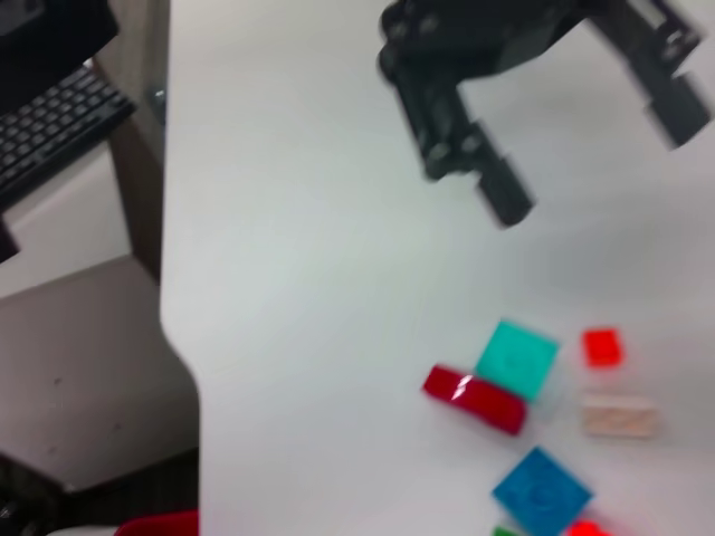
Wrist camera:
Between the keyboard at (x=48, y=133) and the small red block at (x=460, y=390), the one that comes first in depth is the small red block.
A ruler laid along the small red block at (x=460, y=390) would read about 1.9 in.
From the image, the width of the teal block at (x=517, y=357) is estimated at 1.2 in.
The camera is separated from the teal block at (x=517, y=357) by 13.0 in.
